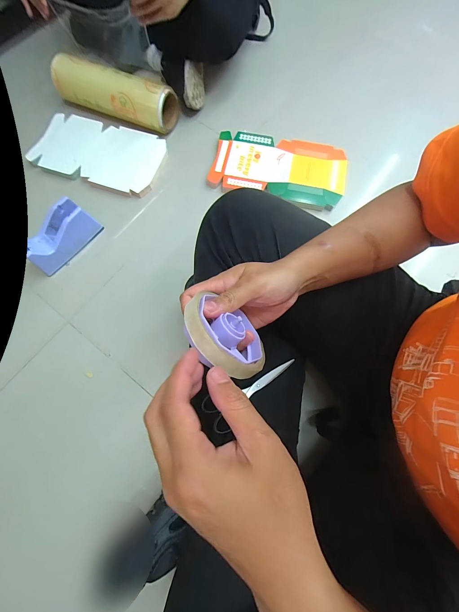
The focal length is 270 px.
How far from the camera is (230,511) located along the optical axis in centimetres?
14.1

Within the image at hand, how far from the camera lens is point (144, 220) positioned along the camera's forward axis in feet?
2.186

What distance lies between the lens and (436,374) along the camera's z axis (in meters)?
0.252

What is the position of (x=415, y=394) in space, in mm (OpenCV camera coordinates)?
(197, 94, 282)

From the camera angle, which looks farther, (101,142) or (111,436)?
(101,142)

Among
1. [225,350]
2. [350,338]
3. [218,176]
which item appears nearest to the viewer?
[225,350]

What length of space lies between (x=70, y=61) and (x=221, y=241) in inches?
27.24

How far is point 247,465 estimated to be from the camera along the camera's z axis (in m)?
0.154

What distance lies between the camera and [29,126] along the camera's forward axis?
0.826 meters

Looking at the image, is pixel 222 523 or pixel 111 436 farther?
pixel 111 436

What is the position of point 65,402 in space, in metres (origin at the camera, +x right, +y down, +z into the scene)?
(-0.333, 0.196, 0.541)

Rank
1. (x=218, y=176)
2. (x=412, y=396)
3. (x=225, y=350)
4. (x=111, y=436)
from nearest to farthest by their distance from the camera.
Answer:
(x=225, y=350), (x=412, y=396), (x=111, y=436), (x=218, y=176)

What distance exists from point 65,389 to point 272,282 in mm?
515

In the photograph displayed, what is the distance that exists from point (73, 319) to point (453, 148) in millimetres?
658

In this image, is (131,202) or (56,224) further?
(131,202)

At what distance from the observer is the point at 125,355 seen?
54.8cm

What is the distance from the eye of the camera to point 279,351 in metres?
0.425

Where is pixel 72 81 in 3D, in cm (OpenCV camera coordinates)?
(-39.2, -56.0, 66.4)

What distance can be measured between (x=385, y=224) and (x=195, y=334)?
0.871 ft

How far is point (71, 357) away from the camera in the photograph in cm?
55.3

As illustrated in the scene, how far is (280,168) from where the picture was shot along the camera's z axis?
26.12 inches

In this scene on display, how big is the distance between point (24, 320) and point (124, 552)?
47.2cm

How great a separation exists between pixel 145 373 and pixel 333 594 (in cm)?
45.6
